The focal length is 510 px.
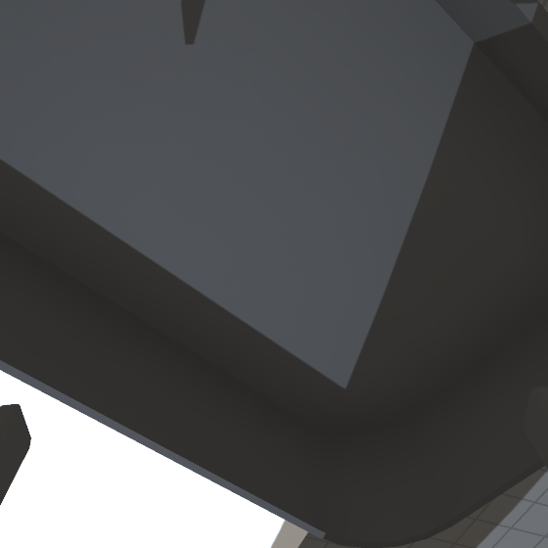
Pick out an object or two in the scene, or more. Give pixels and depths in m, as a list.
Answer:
- bin (286, 243): 0.217 m

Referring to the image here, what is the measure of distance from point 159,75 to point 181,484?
0.223 metres

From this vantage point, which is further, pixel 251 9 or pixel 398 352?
pixel 398 352

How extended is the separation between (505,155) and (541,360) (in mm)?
91

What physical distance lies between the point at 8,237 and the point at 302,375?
0.484ft

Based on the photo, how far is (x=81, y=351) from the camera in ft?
0.637

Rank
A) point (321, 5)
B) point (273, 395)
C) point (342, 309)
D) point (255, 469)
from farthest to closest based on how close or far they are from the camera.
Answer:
1. point (273, 395)
2. point (342, 309)
3. point (255, 469)
4. point (321, 5)

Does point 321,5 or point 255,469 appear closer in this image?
point 321,5

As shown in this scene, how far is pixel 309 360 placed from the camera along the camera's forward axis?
0.811 ft

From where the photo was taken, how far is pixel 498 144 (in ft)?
0.649

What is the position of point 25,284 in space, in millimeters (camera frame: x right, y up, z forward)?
(-98, -4, 200)

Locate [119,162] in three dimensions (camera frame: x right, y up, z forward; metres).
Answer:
(-0.061, 0.044, 0.199)

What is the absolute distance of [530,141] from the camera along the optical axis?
0.648 ft

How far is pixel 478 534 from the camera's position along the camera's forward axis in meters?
0.325

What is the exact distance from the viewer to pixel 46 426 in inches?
10.59

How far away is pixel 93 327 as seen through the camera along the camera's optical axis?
0.208m

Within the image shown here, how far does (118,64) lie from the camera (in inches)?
7.14

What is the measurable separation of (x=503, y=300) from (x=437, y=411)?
64 mm
